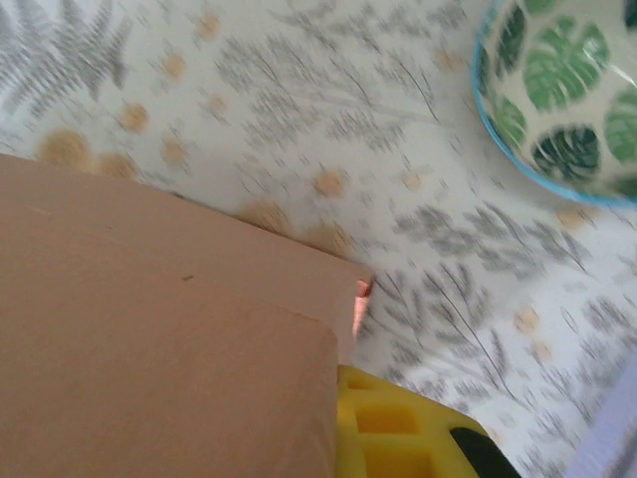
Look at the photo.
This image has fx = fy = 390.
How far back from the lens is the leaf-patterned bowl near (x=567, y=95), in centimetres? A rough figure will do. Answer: 21 centimetres
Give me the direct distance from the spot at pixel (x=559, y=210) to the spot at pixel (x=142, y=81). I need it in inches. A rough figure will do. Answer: 11 inches
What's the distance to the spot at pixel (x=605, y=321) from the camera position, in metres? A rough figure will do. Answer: 0.21 metres
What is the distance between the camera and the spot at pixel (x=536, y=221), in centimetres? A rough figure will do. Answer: 22 centimetres
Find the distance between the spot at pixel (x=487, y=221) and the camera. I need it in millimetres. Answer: 221 millimetres
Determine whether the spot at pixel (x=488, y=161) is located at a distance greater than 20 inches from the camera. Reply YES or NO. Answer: NO
